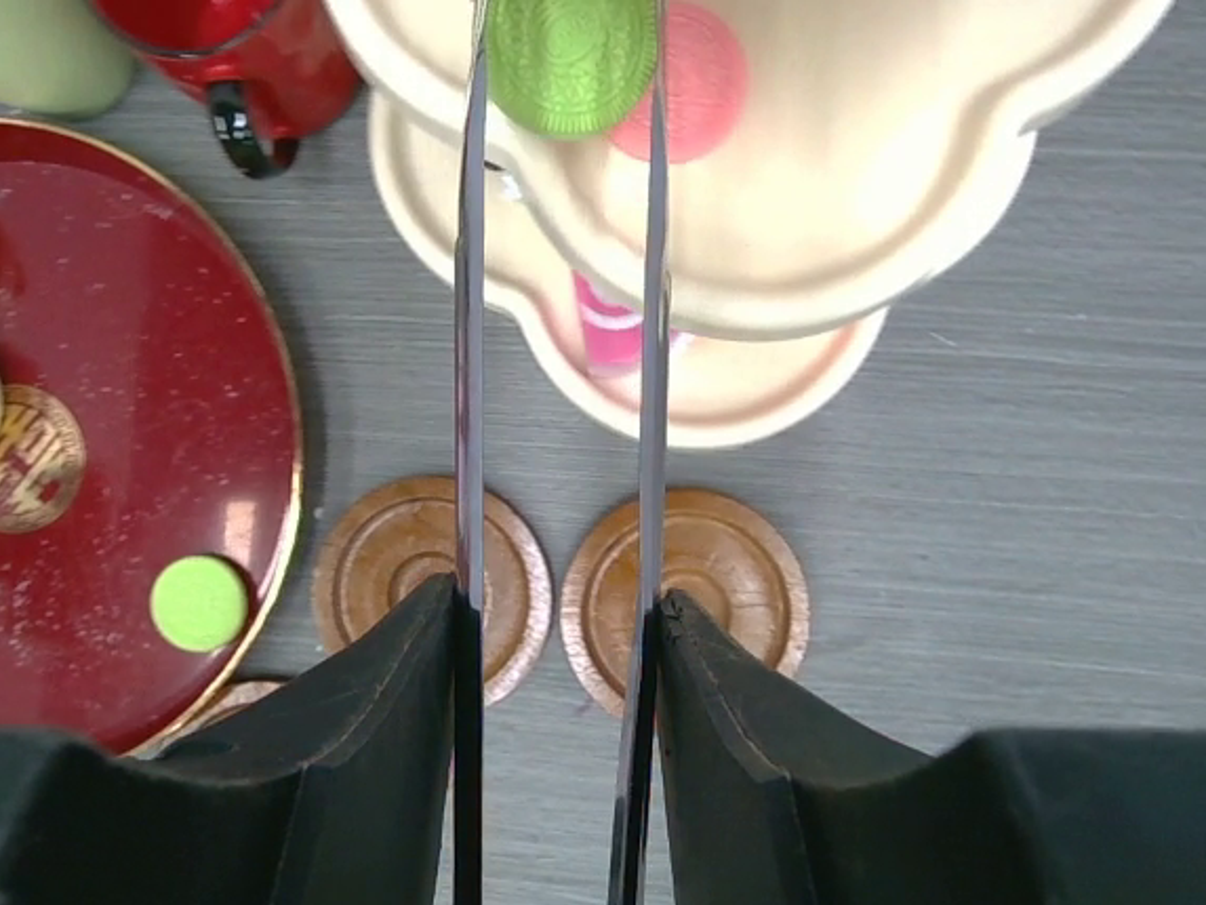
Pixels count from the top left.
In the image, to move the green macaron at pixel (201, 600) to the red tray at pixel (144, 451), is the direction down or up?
up
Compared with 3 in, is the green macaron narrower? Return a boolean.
true
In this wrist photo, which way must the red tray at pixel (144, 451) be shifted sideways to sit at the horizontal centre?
right
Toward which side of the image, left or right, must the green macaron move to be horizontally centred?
right
